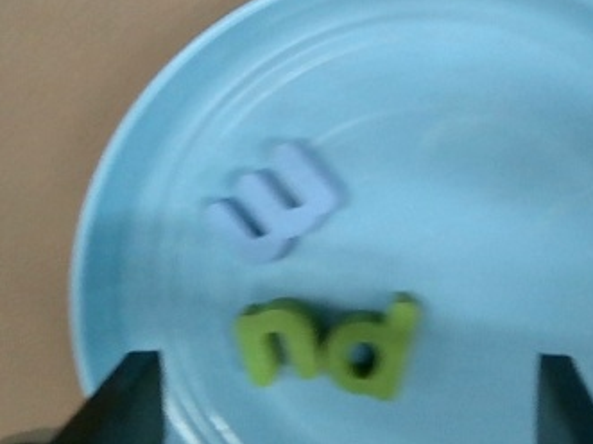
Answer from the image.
Cam view up-or-down from the gripper axis for the blue plate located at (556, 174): Up
the blue plate lateral side vs the fingertips: Right
